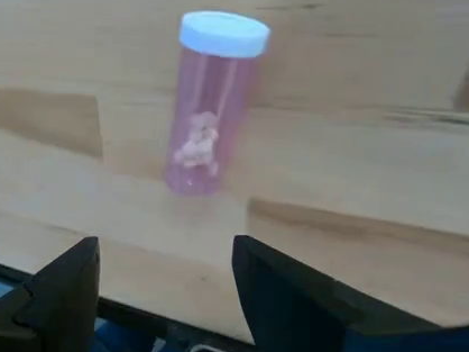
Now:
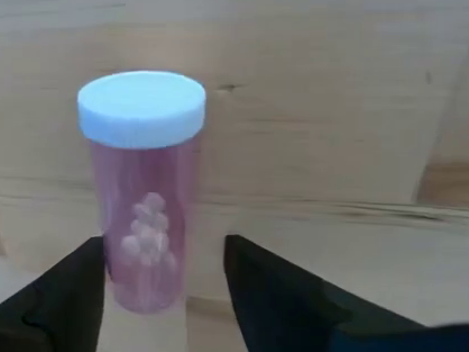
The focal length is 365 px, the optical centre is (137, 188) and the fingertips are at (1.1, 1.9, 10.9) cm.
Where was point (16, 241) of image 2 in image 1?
[114, 143]
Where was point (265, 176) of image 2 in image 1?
[327, 82]
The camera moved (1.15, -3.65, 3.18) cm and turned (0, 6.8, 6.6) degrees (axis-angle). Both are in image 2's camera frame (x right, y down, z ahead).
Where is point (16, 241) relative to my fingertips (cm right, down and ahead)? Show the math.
Match in image 1: (114, 143)
Lens distortion: small
Without the rotation = (114, 143) rotated by (0, -6.8, -6.6) degrees = (65, 148)
Disparity in y = 148 - 241 = -93 px
Pixels from centre = 148 - 188 = -40 px
Depth = (focal length * move down - pixels from centre * move ahead) / disparity = (365 * (-3.65) - (-40) * 3.18) / (-93) = (-1332.25 - (-127.2)) / (-93) = -1205.05 / (-93) = 13.0 cm
Right of the camera = (x - centre x) * depth / focal length = (16 - 137) * 13.0 / 365 = -4.3 cm
Down from the camera = (y - centre y) * depth / focal length = (241 - 188) * 13.0 / 365 = 1.9 cm
From the fingertips = (right, down, depth) - fingertips = (-4.3, 1.9, 13.0) - (1.1, 1.9, 10.9) = (-5.4, 0.0, 2.1) cm
Between the fingers? no
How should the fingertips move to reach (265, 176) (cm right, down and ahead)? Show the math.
Match in image 1: (327, 82)
Lens distortion: small
Without the rotation = (327, 82) rotated by (0, -6.8, -6.6) degrees = (263, 70)
Disparity in y = 70 - 176 = -106 px
Pixels from centre = 70 - 188 = -118 px
Depth = (focal length * move down - pixels from centre * move ahead) / disparity = (365 * (-3.65) - (-118) * 3.18) / (-106) = (-1332.25 - (-375.24)) / (-106) = -957.01 / (-106) = 9.0 cm
Right of the camera = (x - centre x) * depth / focal length = (265 - 137) * 9.0 / 365 = 3.2 cm
Down from the camera = (y - centre y) * depth / focal length = (176 - 188) * 9.0 / 365 = -0.3 cm
From the fingertips = (right, down, depth) - fingertips = (3.2, -0.3, 9.0) - (1.1, 1.9, 10.9) = (2.1, -2.2, -1.9) cm
Between the fingers? no
